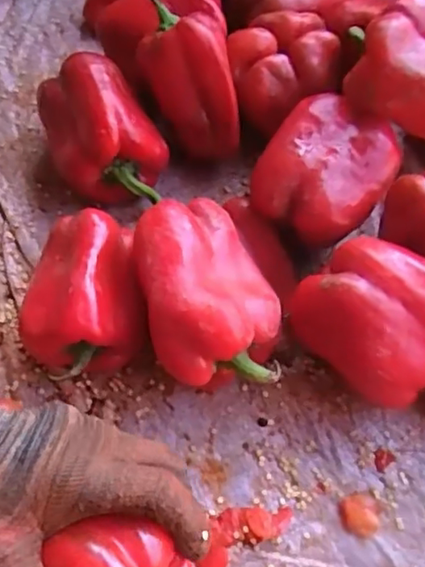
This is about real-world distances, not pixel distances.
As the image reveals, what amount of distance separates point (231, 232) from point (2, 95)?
0.283 meters

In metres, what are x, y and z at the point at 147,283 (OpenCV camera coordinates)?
(-0.041, 0.000, 0.391)

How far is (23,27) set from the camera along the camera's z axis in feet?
1.949

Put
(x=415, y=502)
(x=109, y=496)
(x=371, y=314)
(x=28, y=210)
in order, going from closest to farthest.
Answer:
1. (x=109, y=496)
2. (x=371, y=314)
3. (x=415, y=502)
4. (x=28, y=210)

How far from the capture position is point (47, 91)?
1.603ft

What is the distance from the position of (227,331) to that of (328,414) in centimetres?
11.8

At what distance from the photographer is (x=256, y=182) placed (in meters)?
0.446

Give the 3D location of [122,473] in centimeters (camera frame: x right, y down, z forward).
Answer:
(-4.2, 8.8, 28.3)

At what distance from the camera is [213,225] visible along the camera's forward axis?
0.423 meters

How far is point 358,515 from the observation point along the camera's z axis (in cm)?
41.3

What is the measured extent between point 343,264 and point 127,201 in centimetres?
20.1

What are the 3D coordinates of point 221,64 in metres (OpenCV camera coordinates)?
(0.007, -0.164, 0.453)

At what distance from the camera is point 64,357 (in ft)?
1.391

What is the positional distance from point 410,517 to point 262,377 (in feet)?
0.449

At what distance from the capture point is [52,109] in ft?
1.589

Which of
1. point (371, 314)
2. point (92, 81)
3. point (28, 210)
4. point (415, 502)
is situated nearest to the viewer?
point (371, 314)

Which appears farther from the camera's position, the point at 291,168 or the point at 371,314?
the point at 291,168

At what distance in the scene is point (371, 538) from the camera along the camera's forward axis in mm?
408

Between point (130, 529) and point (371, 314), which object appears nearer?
point (130, 529)

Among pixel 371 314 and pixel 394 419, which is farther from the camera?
pixel 394 419

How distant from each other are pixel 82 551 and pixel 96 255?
0.663ft

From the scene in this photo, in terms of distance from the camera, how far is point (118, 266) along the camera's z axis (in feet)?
1.419

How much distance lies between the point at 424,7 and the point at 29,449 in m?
0.398
